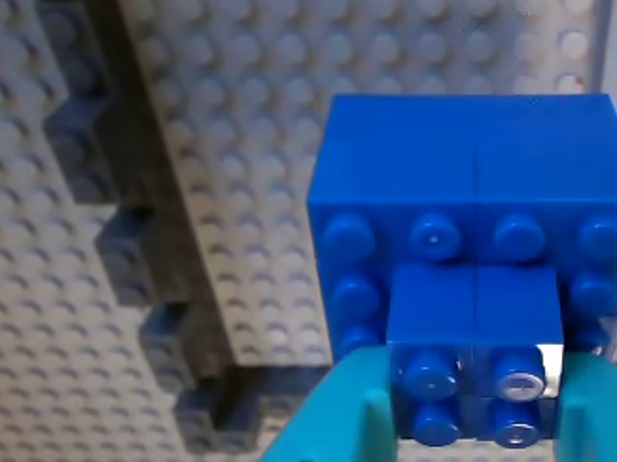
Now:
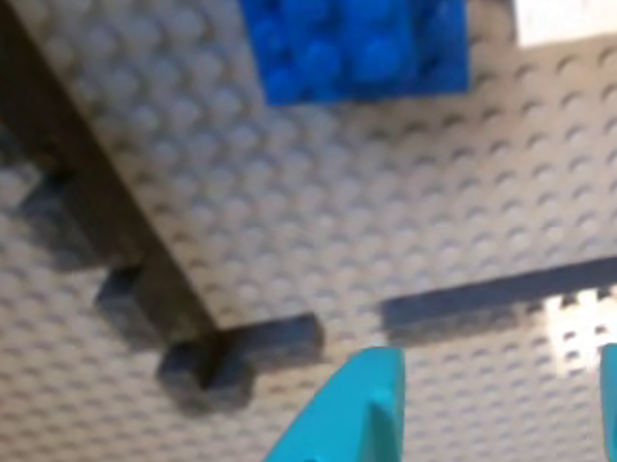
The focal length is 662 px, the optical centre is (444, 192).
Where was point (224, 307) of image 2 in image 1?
[247, 346]
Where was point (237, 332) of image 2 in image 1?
[253, 371]
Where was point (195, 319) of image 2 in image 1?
[220, 354]
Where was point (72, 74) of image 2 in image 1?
[172, 116]
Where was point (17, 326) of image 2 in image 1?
[38, 329]
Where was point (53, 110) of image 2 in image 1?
[147, 148]
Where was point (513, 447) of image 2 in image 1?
out of view
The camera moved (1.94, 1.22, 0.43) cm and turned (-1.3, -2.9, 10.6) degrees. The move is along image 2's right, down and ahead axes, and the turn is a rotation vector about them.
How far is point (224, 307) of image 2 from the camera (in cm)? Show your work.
Match in image 1: (247, 346)
Lens distortion: small
Without the rotation = (247, 346) rotated by (1.3, 2.9, -10.6) degrees = (313, 358)
Parallax in x = 313 - 224 = 89 px
Pixels from centre = 313 - 444 = -131 px
Depth = (focal length · move right - pixels from centre · move ahead) / parallax = (662 · 1.94 - (-131) · 0.43) / 89 = (1284.28 - (-56.33)) / 89 = 1340.61 / 89 = 15.1 cm
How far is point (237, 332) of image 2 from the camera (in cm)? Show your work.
Match in image 1: (253, 371)
Lens distortion: small
Without the rotation = (253, 371) rotated by (1.3, 2.9, -10.6) degrees = (324, 381)
Parallax in x = 324 - 237 = 87 px
Pixels from centre = 324 - 444 = -120 px
Depth = (focal length · move right - pixels from centre · move ahead) / parallax = (662 · 1.94 - (-120) · 0.43) / 87 = (1284.28 - (-51.6)) / 87 = 1335.88 / 87 = 15.4 cm
